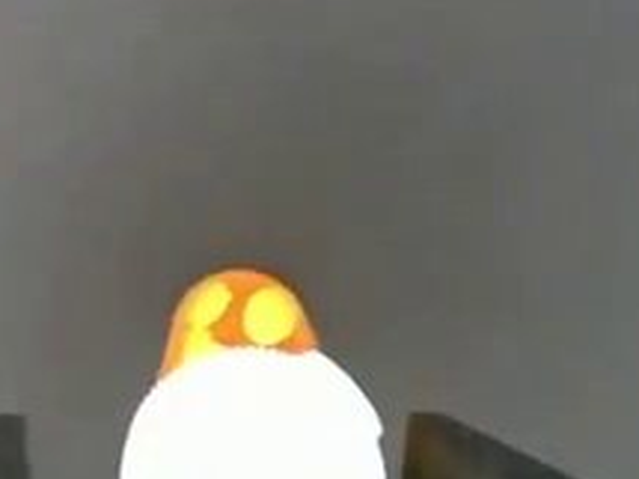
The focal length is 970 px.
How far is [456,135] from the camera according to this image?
14.6 cm

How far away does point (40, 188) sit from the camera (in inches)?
5.46

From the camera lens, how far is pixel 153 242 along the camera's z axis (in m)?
0.142

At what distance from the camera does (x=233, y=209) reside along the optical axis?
143mm

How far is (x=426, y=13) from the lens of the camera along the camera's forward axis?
14.3cm

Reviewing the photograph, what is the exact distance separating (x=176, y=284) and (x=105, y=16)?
4.0 centimetres

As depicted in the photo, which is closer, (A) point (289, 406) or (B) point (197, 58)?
(A) point (289, 406)

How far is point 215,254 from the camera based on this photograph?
0.143 metres

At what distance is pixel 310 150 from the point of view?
0.143m

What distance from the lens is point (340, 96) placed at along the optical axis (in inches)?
5.64

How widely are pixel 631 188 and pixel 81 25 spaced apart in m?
0.082

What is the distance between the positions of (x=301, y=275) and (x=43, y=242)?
0.039 m

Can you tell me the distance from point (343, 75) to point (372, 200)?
18 mm

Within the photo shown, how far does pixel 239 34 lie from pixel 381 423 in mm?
61

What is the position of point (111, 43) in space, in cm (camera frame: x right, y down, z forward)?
(-3.0, -2.8, 13.8)

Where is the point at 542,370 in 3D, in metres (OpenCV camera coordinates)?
(0.032, 0.020, 0.151)

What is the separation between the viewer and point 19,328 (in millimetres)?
141

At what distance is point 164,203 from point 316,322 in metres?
0.029

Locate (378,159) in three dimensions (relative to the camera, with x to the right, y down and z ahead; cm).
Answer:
(0.8, -1.1, 14.5)
